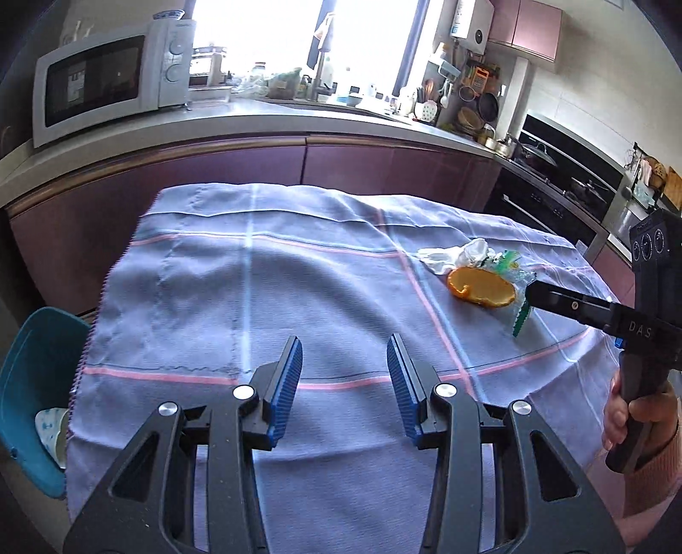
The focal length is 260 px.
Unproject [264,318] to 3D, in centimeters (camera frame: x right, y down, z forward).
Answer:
(-5.8, 3.2, 18.4)

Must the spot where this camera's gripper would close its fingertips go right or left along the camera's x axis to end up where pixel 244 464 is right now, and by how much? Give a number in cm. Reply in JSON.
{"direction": "left", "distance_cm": 2.5}

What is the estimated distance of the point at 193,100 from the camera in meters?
0.510

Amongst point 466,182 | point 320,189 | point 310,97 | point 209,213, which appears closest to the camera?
point 209,213

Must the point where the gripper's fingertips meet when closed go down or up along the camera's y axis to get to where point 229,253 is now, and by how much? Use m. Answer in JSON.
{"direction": "up", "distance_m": 0.053}

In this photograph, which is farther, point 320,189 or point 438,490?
point 320,189

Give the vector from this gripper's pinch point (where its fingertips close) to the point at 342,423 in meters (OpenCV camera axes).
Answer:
(0.000, 0.052, 0.005)

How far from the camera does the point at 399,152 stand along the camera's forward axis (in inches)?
31.03

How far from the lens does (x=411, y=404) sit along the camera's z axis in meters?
0.078

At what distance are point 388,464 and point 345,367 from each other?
0.232 ft

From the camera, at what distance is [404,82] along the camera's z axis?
1393mm

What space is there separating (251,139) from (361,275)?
41.0cm

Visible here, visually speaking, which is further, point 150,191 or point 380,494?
point 150,191

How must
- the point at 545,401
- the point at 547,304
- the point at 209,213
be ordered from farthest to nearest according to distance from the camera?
1. the point at 209,213
2. the point at 545,401
3. the point at 547,304

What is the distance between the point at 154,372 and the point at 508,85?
8.081ft

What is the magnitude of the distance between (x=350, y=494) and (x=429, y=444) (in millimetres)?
79

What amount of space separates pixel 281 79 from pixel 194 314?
39.54 inches

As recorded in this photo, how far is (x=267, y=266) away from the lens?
0.700 ft

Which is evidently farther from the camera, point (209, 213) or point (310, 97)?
point (310, 97)

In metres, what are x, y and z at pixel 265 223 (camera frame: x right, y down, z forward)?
(-0.082, -0.054, 0.264)

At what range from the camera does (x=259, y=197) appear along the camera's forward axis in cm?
29.7

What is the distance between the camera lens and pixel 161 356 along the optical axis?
0.433 feet

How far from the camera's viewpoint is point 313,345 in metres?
0.175

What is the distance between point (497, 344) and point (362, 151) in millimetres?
636

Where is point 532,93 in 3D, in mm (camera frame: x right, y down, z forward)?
(1479, -1423, 1267)

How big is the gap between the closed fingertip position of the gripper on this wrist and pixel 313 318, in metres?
0.068

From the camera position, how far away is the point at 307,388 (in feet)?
0.488
